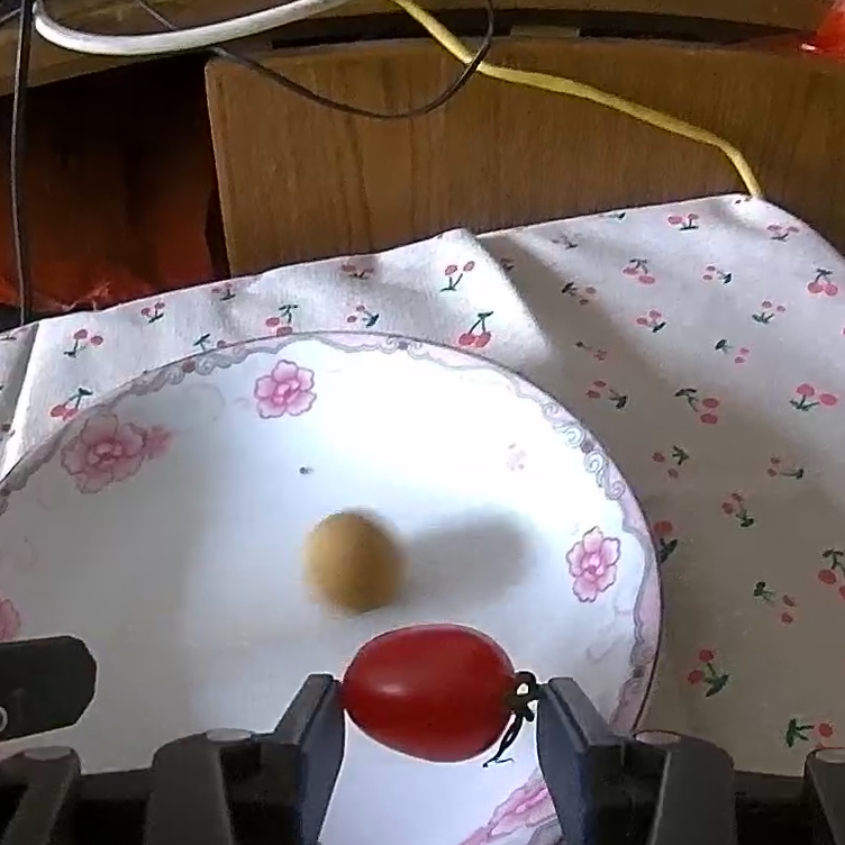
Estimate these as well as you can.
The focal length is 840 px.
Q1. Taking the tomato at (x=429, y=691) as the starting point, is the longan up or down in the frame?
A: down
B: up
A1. B

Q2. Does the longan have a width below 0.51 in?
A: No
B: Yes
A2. A

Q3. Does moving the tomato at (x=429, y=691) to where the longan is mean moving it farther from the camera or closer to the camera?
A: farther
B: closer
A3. A

